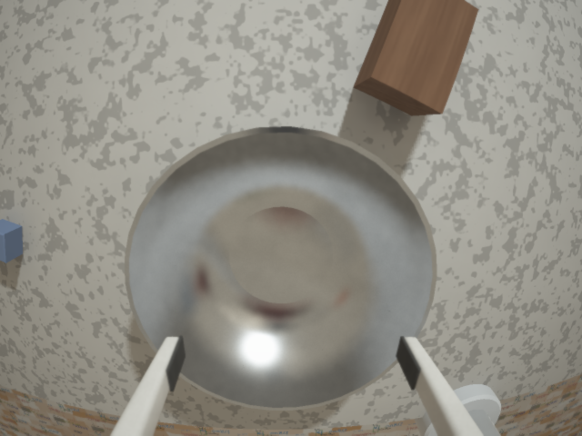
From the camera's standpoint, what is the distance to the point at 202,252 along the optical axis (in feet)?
0.749

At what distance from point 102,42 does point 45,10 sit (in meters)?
0.070

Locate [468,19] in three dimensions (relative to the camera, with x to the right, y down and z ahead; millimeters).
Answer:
(104, -114, 157)

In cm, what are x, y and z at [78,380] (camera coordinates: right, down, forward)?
(-21.4, 16.6, 27.5)

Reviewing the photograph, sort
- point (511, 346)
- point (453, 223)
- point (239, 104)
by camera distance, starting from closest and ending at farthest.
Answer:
point (239, 104)
point (453, 223)
point (511, 346)

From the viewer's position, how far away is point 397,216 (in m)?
0.193

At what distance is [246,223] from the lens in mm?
231

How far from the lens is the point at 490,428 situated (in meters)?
0.241

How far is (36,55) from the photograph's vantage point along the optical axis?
7.75 inches

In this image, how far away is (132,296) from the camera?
0.181m

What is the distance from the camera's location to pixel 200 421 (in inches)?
11.24

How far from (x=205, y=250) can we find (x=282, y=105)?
0.110 m

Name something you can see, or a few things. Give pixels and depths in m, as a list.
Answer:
- bowl (281,267): 0.240 m
- block (416,54): 0.163 m

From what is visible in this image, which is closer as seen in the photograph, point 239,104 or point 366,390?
point 239,104

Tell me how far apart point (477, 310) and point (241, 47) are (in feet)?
0.909

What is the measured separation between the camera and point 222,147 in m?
0.168

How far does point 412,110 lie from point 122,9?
21.2cm

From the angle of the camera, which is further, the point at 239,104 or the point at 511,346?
the point at 511,346
